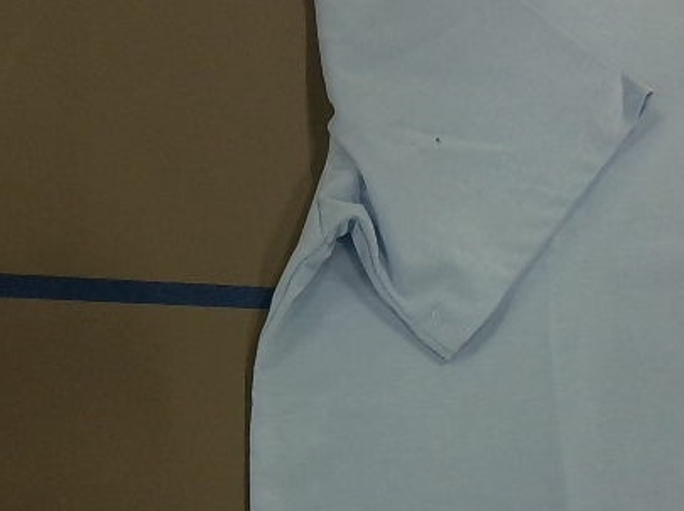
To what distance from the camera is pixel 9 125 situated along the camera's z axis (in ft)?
1.141

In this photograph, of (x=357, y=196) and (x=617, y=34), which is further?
(x=617, y=34)

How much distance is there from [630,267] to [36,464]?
27.9cm

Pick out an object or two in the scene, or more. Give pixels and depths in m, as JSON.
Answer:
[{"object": "folded sleeve", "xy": [495, 181], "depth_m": 0.379}]

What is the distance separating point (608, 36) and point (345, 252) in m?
0.193

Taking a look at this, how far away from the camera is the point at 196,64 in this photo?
0.373m

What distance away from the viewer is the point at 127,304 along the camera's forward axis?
13.09 inches

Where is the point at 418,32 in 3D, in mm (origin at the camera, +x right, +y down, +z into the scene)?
(38, -111, 399)

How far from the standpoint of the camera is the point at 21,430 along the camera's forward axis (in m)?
0.310

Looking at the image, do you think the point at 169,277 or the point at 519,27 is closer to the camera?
the point at 169,277

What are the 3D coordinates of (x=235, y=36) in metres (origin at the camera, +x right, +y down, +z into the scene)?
(-0.050, -0.103, 0.381)

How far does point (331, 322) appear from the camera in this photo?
344 mm

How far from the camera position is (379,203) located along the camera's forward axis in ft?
1.184

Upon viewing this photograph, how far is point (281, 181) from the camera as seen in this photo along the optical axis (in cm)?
36.2

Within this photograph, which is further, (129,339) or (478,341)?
(478,341)

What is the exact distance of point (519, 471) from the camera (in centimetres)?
33.6

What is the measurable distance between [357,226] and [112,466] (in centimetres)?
14.1

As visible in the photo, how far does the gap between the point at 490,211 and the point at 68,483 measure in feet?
0.720
